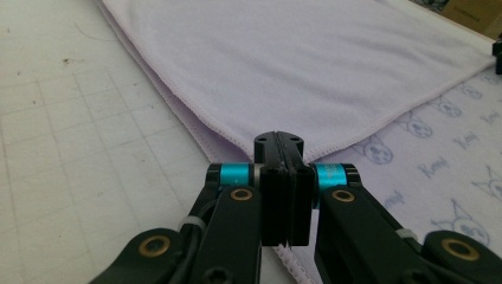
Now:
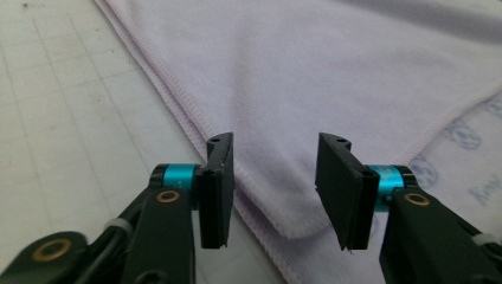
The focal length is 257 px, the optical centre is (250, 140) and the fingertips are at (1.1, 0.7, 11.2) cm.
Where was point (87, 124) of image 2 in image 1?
[134, 189]
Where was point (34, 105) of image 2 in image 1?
[80, 168]
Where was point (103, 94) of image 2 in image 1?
[147, 153]
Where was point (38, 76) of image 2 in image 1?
[82, 135]
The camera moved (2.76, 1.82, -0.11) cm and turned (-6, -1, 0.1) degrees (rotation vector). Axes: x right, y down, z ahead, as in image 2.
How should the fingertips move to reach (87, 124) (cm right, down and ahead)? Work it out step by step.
Match in image 1: (134, 189)
Lens distortion: small
With the camera's turn undone = (134, 189) rotated by (6, 1, -0.1) degrees = (141, 161)
Disparity in x = 141 - 87 = 54 px
Pixels from centre = 141 - 250 = -109 px
Depth = (focal length * move right - pixels from centre * move ahead) / disparity = (257 * 2.76 - (-109) * (-0.11)) / 54 = (709.32 - 11.99) / 54 = 697.33 / 54 = 12.9 cm
Right of the camera = (x - centre x) * depth / focal length = (87 - 250) * 12.9 / 257 = -8.2 cm
Down from the camera = (y - centre y) * depth / focal length = (124 - 140) * 12.9 / 257 = -0.8 cm
From the fingertips = (right, down, depth) - fingertips = (-8.2, -0.8, 12.9) - (1.1, 0.7, 11.2) = (-9.3, -1.5, 1.7) cm
Between the fingers? no
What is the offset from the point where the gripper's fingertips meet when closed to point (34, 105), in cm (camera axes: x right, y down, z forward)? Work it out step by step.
Match in image 1: (80, 168)
Lens distortion: small
With the camera's turn undone = (80, 168) rotated by (6, 1, -0.1) degrees = (87, 141)
Disparity in x = 87 - 34 = 53 px
Pixels from centre = 87 - 250 = -163 px
Depth = (focal length * move right - pixels from centre * move ahead) / disparity = (257 * 2.76 - (-163) * (-0.11)) / 53 = (709.32 - 17.93) / 53 = 691.39 / 53 = 13.0 cm
Right of the camera = (x - centre x) * depth / focal length = (34 - 250) * 13.0 / 257 = -10.9 cm
Down from the camera = (y - centre y) * depth / focal length = (105 - 140) * 13.0 / 257 = -1.8 cm
From the fingertips = (right, down, depth) - fingertips = (-10.9, -1.8, 13.0) - (1.1, 0.7, 11.2) = (-12.0, -2.5, 1.8) cm
Between the fingers? no
